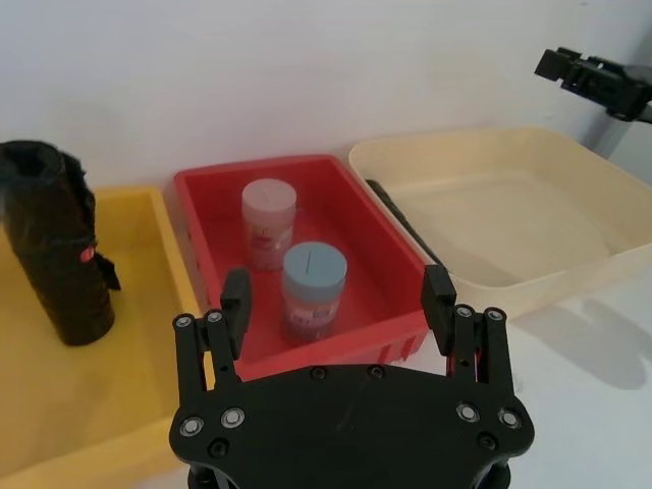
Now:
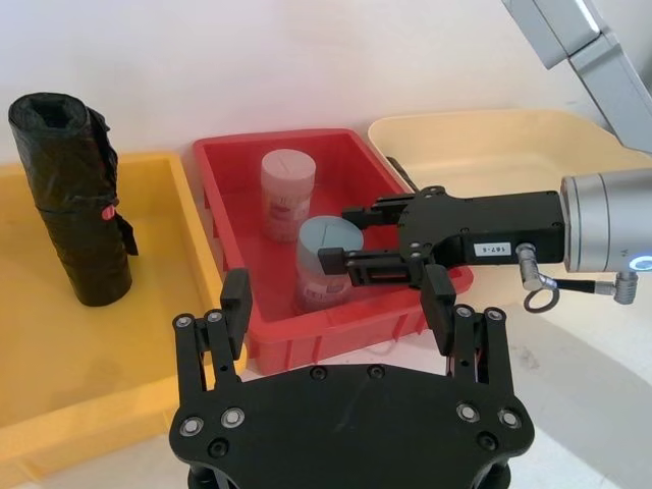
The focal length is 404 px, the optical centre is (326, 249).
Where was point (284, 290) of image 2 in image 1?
[269, 320]
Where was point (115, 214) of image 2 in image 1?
[94, 254]
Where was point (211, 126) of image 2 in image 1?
[191, 158]
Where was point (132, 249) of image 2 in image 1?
[114, 284]
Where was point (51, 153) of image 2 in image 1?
[25, 201]
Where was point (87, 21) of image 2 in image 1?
[62, 64]
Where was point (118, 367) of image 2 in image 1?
[101, 408]
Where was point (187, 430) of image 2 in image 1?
on the gripper
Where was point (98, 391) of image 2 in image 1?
[80, 436]
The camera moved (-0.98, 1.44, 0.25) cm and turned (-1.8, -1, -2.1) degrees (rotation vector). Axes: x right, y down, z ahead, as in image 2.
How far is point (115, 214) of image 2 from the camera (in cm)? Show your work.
In image 1: (94, 254)
Lens distortion: small
Corrected for the turn = (94, 254) rotated by (1.8, 1, 2.1) degrees = (103, 233)
Parallax in y = 233 − 214 = 19 px
Pixels from centre = 233 − 249 = -16 px
Depth = (focal length × move down − pixels from centre × move ahead) / parallax = (404 × 1.44 − (-16) × 0.25) / 19 = (581.76 − (-4)) / 19 = 585.76 / 19 = 30.8 cm
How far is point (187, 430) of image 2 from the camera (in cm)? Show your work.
In image 1: it moves with the camera, so can't triangulate
Depth ≈ 10.1 cm
